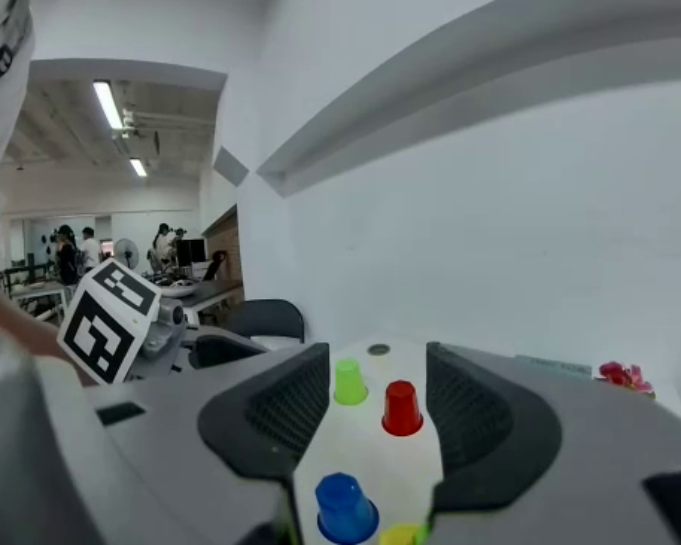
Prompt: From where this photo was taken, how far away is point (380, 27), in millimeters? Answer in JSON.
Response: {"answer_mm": 339}

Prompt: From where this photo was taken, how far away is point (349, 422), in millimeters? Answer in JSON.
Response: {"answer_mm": 395}

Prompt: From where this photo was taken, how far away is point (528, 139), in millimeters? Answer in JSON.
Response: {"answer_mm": 300}

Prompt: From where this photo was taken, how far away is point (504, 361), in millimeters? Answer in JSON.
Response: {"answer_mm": 68}

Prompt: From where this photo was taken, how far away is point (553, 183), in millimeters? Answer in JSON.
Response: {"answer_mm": 288}

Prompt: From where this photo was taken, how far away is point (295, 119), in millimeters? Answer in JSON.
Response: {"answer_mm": 696}

